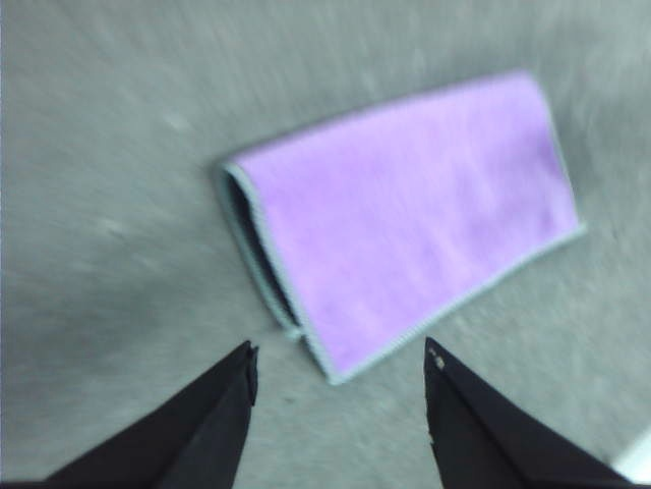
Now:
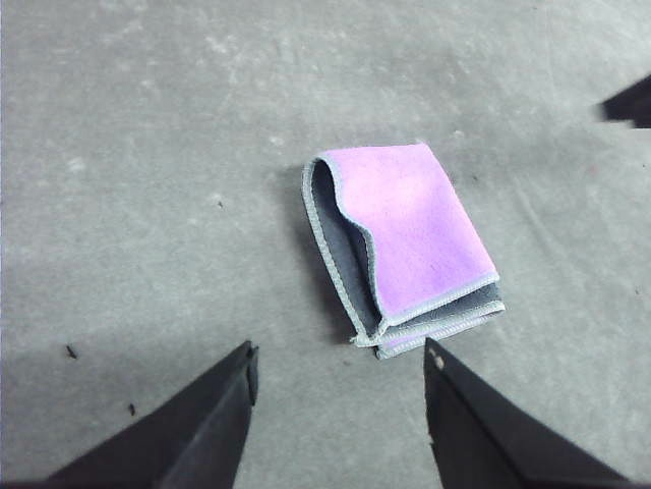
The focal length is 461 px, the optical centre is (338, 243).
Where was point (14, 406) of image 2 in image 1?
out of view
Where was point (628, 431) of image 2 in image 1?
[589, 400]
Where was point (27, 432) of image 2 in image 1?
out of view
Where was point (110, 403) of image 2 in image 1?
out of view
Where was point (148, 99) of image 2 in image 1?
out of view
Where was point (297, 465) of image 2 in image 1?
out of view
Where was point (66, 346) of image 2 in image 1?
out of view
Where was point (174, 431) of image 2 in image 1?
on the gripper
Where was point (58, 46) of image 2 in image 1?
out of view
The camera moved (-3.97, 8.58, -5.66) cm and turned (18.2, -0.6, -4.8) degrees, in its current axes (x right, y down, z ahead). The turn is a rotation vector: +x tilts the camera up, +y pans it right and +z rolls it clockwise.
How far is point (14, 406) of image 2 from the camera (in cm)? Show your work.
Match in image 1: out of view, so can't triangulate
Depth ≈ 20.0 cm
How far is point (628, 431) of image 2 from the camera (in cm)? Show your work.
Match in image 1: (589, 400)
Lens distortion: small
With the camera's turn undone = (589, 400) rotated by (-18.2, 0.6, 4.8) degrees = (621, 619)
Disparity in y = 619 - 431 = 188 px
Pixels from centre = 619 - 243 = 376 px
Depth = (focal length · move down - pixels from centre · move ahead) / disparity = (461 · 8.58 - 376 · (-5.66)) / 188 = (3955.38 - (-2128.16)) / 188 = 6083.54 / 188 = 32.4 cm
